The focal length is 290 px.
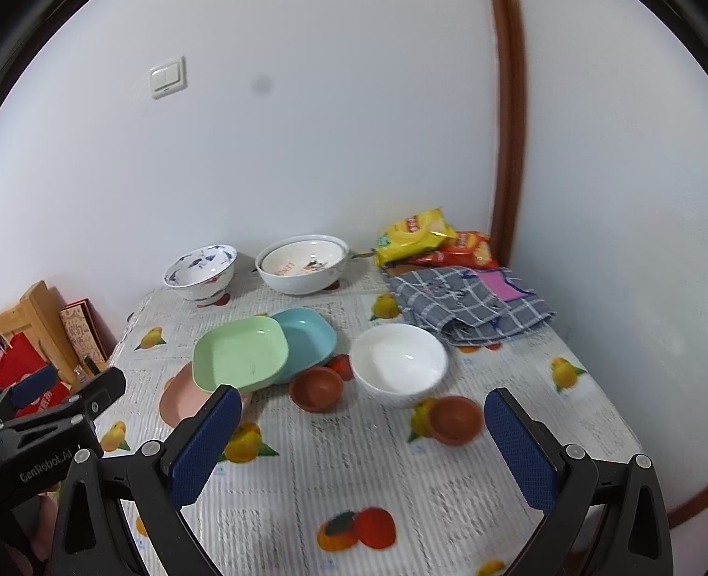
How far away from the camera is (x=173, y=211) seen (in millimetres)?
583

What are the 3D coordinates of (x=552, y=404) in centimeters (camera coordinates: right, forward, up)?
(28.5, 31.4, -16.3)

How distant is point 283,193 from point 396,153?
27.7 centimetres

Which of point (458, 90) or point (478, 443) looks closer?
point (478, 443)

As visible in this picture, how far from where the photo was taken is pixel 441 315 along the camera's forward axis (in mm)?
400

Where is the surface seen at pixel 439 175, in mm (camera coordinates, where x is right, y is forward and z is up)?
(210, 657, 283)

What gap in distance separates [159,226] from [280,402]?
550 mm

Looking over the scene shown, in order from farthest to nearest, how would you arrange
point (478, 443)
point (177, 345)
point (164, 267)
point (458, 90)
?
point (164, 267) > point (458, 90) > point (177, 345) > point (478, 443)

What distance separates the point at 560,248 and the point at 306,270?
0.589m

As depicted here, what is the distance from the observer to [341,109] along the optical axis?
1.781 feet

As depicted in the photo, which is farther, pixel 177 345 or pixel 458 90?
pixel 458 90

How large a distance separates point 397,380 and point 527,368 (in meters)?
0.212

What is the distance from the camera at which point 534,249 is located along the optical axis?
62.4 centimetres

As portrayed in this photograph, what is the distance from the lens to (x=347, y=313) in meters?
0.518

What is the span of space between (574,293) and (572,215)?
17.0 centimetres

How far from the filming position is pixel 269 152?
56.7 centimetres

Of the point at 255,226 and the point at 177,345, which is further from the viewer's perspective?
the point at 255,226

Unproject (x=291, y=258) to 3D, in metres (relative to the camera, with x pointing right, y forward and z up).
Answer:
(-0.146, 0.654, 0.069)

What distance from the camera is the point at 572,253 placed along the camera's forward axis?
490 millimetres

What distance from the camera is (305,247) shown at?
663 millimetres

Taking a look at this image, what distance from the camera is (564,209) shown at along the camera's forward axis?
0.491 meters

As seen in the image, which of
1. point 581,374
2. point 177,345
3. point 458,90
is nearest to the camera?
point 581,374

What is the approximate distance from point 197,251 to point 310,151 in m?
0.358
